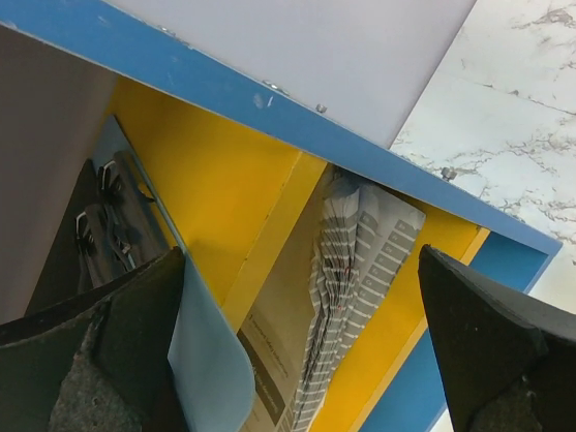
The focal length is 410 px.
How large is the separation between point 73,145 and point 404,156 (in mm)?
301

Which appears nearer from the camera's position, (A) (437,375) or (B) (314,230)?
(B) (314,230)

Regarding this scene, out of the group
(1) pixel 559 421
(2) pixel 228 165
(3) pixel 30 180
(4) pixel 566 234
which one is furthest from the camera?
(4) pixel 566 234

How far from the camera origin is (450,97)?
391 mm

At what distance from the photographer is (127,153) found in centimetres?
22.8

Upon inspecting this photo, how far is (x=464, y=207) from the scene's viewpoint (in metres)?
0.187

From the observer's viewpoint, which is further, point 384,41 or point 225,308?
point 384,41

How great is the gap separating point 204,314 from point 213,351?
0.012 meters

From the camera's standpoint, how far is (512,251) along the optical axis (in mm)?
316

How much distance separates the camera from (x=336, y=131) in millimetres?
122

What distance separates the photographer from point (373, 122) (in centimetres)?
40.9

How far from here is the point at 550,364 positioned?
68 millimetres

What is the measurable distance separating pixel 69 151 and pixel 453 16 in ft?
1.203

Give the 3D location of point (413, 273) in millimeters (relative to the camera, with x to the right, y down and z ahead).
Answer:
(73, 33, 234)

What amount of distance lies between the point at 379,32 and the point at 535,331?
0.341 metres

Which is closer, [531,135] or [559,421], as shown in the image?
[559,421]

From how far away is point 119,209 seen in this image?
21.4 centimetres

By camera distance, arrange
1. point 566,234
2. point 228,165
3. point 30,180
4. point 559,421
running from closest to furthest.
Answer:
point 559,421, point 228,165, point 30,180, point 566,234

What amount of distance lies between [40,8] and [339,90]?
31.9 centimetres

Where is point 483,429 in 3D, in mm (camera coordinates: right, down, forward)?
(47, 51, 95)

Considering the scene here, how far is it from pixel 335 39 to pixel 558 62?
188 mm

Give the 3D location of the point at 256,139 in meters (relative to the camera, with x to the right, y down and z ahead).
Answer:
(-0.010, -0.026, 0.138)

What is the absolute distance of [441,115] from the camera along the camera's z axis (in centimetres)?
39.5
